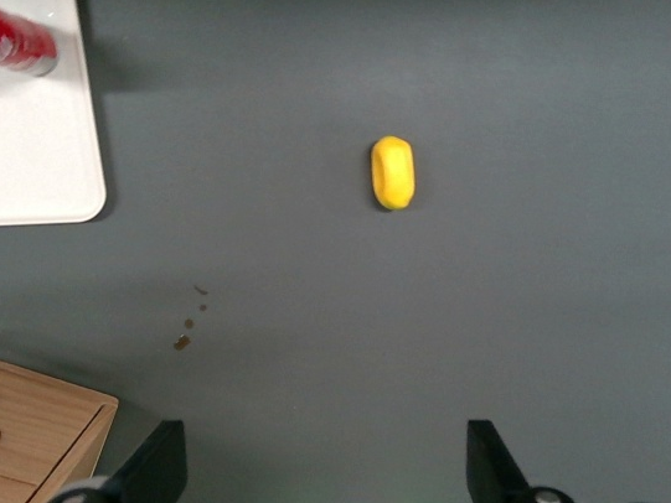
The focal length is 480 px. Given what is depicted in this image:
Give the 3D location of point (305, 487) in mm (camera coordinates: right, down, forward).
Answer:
(-42, 331, 658)

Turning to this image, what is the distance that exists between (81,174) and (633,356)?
753 millimetres

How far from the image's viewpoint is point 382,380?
0.631 m

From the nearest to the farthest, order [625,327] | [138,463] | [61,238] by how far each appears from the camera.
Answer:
1. [138,463]
2. [61,238]
3. [625,327]

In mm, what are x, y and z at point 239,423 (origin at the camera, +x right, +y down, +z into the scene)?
(-126, 227, 627)

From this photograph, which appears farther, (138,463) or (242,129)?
(242,129)

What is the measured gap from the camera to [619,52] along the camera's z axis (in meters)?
0.560

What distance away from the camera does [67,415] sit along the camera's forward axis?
1.768ft

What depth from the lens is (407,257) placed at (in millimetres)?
595

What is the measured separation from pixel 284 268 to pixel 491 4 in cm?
38.5

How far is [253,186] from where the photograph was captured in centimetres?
56.0

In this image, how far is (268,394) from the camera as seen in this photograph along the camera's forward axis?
621mm

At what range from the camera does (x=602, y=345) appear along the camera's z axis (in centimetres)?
64.8

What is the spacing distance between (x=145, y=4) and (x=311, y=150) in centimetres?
22.7

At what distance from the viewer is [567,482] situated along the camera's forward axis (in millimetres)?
696

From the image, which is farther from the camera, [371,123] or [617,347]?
[617,347]

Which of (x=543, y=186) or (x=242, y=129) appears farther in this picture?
(x=543, y=186)

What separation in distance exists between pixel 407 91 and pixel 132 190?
0.334m

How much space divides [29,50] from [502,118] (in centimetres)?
50.0

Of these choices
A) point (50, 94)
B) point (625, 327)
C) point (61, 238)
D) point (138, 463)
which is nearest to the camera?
point (138, 463)

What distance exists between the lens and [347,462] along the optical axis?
0.655 m

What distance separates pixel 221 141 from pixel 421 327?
1.100ft

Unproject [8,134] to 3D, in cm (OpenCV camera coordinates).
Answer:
(-35.3, -12.6, 52.6)
